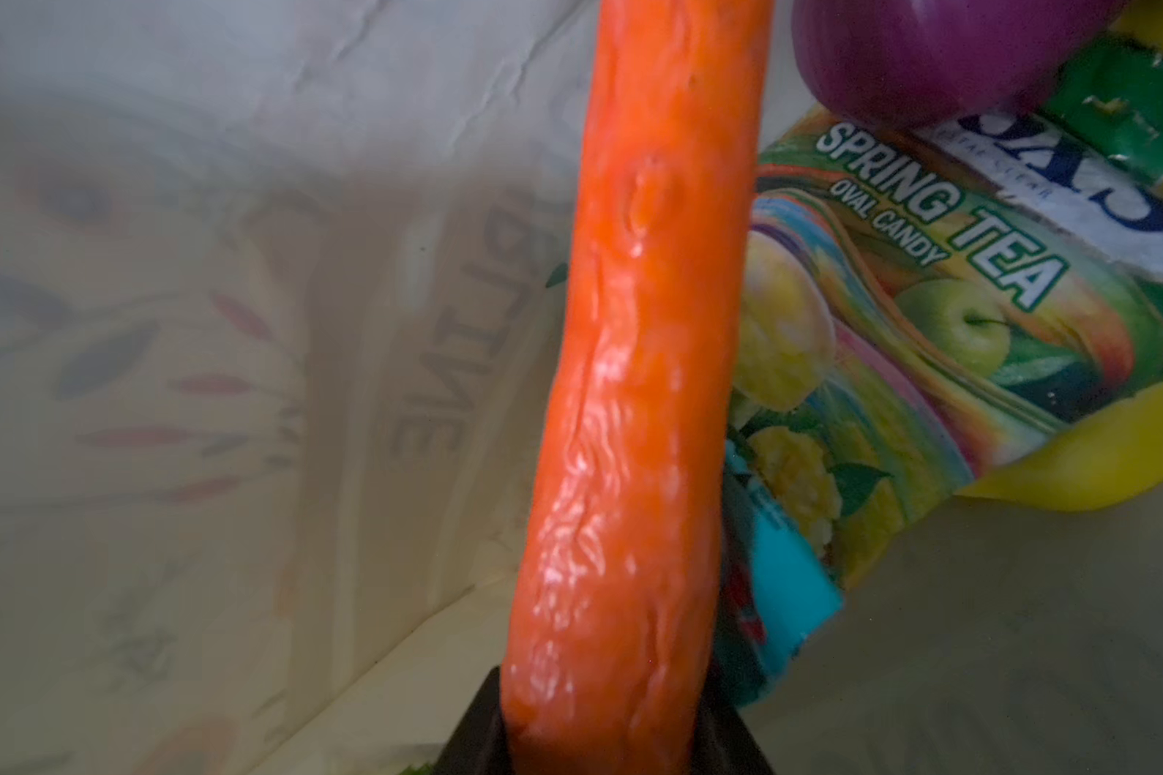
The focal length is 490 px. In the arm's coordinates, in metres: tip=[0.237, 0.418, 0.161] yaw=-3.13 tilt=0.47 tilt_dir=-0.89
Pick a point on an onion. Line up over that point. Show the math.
Onion: at (940, 46)
Where the gripper would land: (591, 692)
Offset right in the picture: about 0.062 m
Offset up in the picture: about 0.118 m
Picture right, in the arm's axes = (cos(yaw), sin(yaw)) = (cos(-3.13), sin(-3.13)) = (-1.000, -0.012)
Picture up, in the arm's axes = (-sin(yaw), cos(yaw)) = (0.012, -1.000)
Move = offset right * picture right + offset up * picture up = 0.062 * (-1.000, -0.012) + 0.118 * (0.012, -1.000) = (-0.061, -0.119) m
Target = tip + move = (0.237, 0.418) + (-0.061, -0.119) = (0.176, 0.299) m
Length of the move = sqrt((-0.061)^2 + (-0.119)^2) = 0.134 m
Lined up before moving (within 0.02 m)? 0.134 >= 0.02, so no
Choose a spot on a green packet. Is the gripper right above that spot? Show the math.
Green packet: at (940, 297)
Where the gripper would land: (591, 692)
Offset right in the picture: about 0.067 m
Offset up in the picture: about 0.071 m
Picture right, in the arm's axes = (cos(yaw), sin(yaw)) = (cos(-3.13), sin(-3.13)) = (-1.000, -0.012)
Picture up, in the arm's axes = (-sin(yaw), cos(yaw)) = (0.012, -1.000)
Move = offset right * picture right + offset up * picture up = 0.067 * (-1.000, -0.012) + 0.071 * (0.012, -1.000) = (-0.066, -0.072) m
Target = tip + move = (0.237, 0.418) + (-0.066, -0.072) = (0.171, 0.346) m
Length of the move = sqrt((-0.066)^2 + (-0.072)^2) = 0.098 m
Lined up (within 0.02 m)? 0.098 >= 0.02, so no
